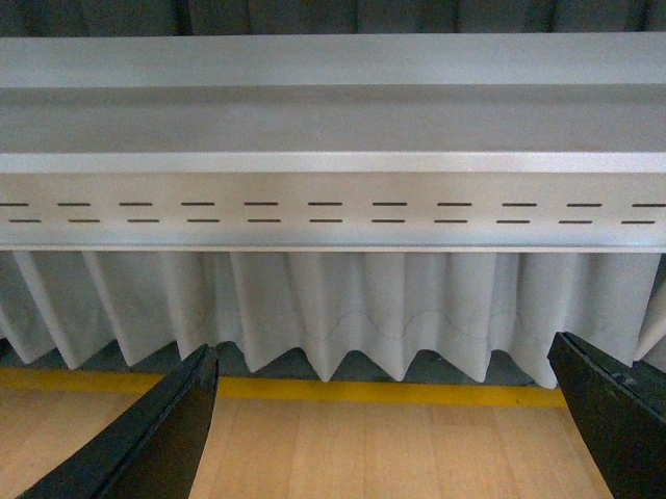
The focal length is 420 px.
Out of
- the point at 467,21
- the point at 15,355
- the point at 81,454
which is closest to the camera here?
the point at 81,454

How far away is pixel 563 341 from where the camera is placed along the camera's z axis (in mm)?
95

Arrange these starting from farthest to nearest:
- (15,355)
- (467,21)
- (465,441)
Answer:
(15,355) → (465,441) → (467,21)

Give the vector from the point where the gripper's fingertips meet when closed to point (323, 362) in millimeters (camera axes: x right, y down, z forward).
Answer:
(-28, 188, 709)

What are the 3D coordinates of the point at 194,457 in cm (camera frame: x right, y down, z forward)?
(-2.9, 4.3, 8.7)

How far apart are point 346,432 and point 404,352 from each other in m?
0.19

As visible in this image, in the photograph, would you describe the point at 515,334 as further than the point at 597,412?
Yes

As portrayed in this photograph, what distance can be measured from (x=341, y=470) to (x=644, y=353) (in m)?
0.60

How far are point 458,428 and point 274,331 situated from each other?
0.39 m

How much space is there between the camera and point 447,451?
71.4 centimetres

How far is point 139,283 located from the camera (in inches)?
31.68

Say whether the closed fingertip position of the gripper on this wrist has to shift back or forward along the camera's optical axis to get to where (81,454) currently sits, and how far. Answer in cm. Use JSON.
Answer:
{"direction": "back", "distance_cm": 3.4}

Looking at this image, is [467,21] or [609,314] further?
[609,314]

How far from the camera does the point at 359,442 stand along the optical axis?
0.73 metres

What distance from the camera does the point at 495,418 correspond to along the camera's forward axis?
750mm

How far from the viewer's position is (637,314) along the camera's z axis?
0.71 metres

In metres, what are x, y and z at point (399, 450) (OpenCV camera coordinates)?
(0.114, 0.341, 0.716)

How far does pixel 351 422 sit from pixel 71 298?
0.60m

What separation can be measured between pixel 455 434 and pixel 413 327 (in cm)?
20.6

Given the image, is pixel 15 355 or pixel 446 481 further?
pixel 15 355

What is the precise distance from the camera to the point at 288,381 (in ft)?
2.66

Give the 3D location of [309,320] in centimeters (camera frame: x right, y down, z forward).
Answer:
(-4.4, 12.4, 77.8)

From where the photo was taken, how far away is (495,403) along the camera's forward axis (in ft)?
2.53

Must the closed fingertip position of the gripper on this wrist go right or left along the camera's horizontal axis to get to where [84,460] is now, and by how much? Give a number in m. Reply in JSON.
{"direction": "left", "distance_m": 0.047}

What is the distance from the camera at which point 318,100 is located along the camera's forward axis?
1.739 feet

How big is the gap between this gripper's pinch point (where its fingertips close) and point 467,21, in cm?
63.1

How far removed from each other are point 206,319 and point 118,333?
0.17 m
